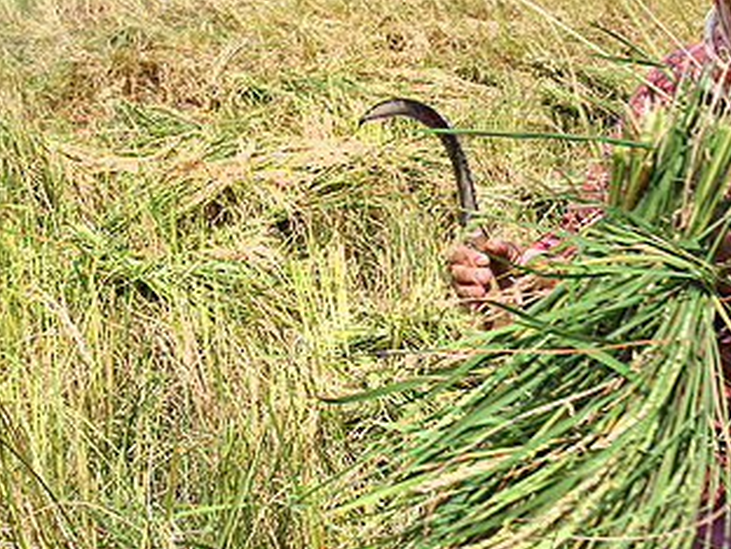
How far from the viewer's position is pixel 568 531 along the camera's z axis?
929mm

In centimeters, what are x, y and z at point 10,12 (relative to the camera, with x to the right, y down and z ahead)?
(-205, -151, 577)

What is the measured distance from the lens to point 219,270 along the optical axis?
263 cm

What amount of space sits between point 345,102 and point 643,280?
2776 mm

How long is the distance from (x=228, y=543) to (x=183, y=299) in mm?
868

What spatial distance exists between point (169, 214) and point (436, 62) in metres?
1.76

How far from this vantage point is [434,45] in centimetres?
449

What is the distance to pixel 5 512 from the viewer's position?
1.58 m

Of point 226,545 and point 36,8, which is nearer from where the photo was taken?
point 226,545

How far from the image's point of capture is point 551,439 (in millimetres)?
1002

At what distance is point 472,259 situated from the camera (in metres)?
1.27

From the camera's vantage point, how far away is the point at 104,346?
220cm

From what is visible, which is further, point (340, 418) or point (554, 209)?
point (340, 418)

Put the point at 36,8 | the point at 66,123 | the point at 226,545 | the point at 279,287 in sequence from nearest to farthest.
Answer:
1. the point at 226,545
2. the point at 279,287
3. the point at 66,123
4. the point at 36,8

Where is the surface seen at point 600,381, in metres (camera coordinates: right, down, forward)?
(0.25, 0.11, 1.04)

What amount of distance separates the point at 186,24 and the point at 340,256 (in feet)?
8.18

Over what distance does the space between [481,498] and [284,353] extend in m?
1.24

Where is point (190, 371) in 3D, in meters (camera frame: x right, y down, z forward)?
(-0.38, 0.21, 2.14)

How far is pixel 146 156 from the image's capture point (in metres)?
3.31

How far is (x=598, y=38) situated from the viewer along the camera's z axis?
4689mm

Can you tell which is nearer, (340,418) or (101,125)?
(340,418)

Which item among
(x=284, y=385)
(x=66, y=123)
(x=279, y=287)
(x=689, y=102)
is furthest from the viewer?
(x=66, y=123)

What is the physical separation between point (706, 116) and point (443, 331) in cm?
125
